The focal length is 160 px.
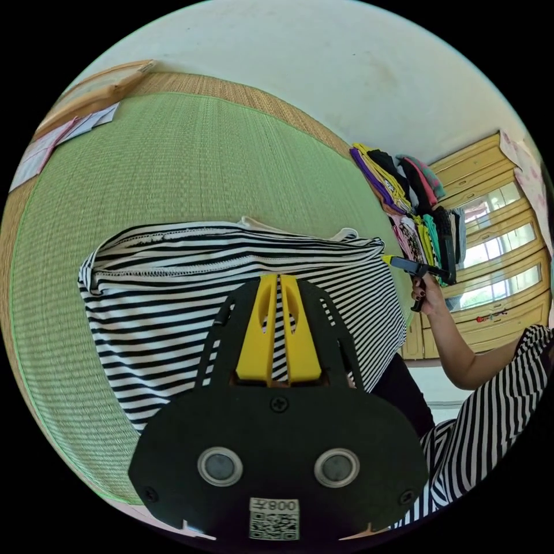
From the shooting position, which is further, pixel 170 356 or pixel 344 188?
pixel 344 188

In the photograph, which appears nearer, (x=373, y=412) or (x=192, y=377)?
(x=373, y=412)

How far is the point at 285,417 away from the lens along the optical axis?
0.142 ft

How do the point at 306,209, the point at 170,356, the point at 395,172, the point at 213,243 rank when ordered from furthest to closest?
1. the point at 395,172
2. the point at 306,209
3. the point at 213,243
4. the point at 170,356

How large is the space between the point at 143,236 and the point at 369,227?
0.75m

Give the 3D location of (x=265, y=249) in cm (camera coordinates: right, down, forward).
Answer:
(-2.3, -5.7, 27.1)

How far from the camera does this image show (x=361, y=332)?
36.9 cm

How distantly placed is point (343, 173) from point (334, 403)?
854mm

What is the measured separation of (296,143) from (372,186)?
68.4 cm

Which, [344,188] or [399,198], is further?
[399,198]

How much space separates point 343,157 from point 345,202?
500mm

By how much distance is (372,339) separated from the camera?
0.39m

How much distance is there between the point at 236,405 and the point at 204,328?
16.0 cm

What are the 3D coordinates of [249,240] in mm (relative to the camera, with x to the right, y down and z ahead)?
(-47, -67, 254)

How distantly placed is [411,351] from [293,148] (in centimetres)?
278.6

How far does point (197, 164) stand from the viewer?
0.800 ft

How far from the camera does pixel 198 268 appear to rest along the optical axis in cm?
20.2

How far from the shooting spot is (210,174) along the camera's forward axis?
256 millimetres

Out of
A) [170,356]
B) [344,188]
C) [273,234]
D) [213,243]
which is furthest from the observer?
[344,188]

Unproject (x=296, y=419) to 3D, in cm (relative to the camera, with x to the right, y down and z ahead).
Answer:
(0.6, 4.6, 4.3)

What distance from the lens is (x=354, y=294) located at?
0.39 metres

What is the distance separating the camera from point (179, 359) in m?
0.16

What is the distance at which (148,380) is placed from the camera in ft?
0.42
